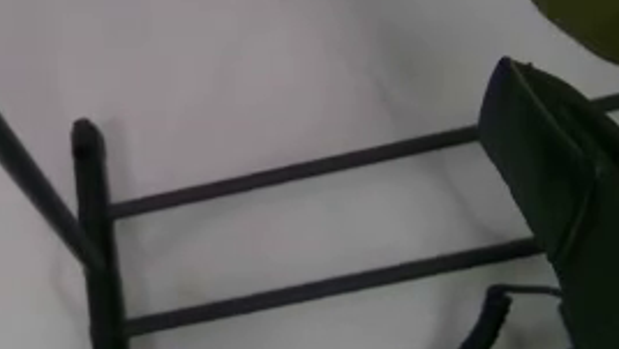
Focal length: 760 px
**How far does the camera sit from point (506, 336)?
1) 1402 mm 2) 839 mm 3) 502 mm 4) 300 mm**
2) 839 mm

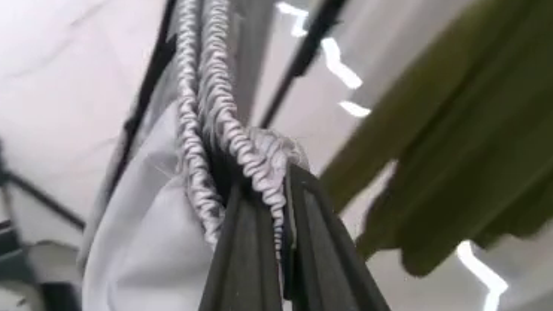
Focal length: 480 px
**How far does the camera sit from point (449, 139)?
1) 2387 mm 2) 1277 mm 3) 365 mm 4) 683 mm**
4) 683 mm

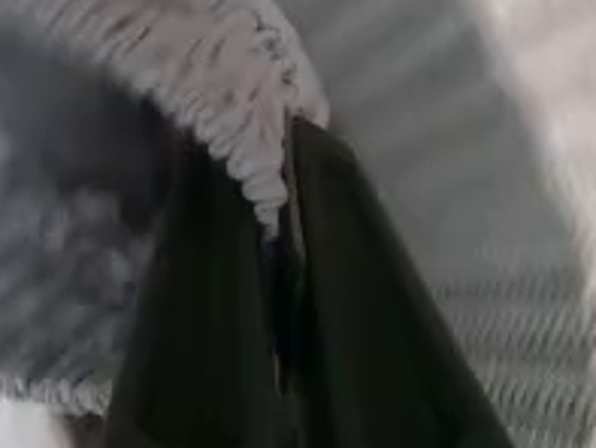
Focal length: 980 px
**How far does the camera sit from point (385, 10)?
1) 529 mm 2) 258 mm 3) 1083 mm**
1) 529 mm

